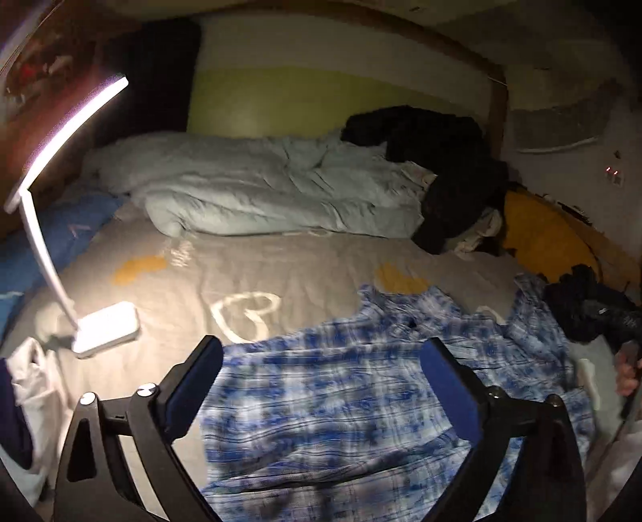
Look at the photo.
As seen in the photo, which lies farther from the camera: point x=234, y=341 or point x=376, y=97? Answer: point x=376, y=97
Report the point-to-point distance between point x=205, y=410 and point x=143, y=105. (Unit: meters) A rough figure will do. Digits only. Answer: 1.06
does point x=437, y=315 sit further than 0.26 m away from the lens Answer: Yes.
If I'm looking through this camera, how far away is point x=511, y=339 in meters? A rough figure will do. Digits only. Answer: 0.33
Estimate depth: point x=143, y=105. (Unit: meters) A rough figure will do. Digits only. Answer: 0.62
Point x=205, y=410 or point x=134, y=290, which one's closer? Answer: point x=205, y=410
